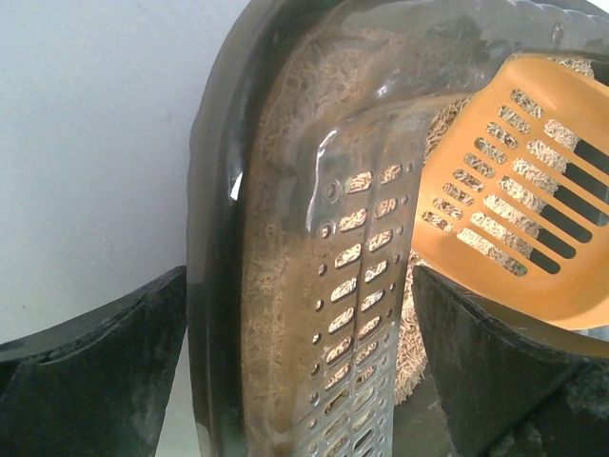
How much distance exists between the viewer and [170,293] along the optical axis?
12.5 cm

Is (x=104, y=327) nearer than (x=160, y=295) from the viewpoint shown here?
Yes

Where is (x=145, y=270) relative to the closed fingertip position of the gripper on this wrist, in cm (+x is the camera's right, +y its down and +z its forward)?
(-5.8, -0.3, -1.2)

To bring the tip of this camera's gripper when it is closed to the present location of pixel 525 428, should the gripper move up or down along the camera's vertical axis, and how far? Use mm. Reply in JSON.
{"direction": "down", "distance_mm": 22}

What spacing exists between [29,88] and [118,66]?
0.025 metres

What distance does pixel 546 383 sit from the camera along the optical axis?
0.067m

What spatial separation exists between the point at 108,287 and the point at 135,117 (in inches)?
2.35

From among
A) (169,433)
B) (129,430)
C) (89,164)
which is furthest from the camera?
(169,433)

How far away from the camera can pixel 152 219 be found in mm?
134

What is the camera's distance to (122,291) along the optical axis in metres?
0.134

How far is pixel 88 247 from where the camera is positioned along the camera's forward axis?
123 mm

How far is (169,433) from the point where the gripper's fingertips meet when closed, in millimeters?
95

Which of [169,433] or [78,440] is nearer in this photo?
[78,440]

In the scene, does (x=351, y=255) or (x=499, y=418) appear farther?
(x=351, y=255)

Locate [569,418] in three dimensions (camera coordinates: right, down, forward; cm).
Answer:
(4.5, 3.2, 6.3)

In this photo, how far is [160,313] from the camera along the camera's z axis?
0.115m

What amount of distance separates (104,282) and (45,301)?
18 mm

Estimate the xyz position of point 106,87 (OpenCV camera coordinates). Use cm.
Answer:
(-6.2, -4.4, 11.3)

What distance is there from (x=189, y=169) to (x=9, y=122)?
54 mm

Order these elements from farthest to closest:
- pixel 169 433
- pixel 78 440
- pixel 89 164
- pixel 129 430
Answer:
1. pixel 169 433
2. pixel 89 164
3. pixel 129 430
4. pixel 78 440

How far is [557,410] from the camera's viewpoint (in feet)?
0.213

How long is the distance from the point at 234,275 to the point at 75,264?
69 millimetres

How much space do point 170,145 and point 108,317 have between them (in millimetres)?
65

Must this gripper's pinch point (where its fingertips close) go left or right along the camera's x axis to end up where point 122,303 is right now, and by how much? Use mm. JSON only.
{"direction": "left", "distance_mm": 50}

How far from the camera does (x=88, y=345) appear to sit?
0.078 meters

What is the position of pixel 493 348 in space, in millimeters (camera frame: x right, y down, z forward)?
(44, 28, 86)

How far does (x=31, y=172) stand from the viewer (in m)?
0.107
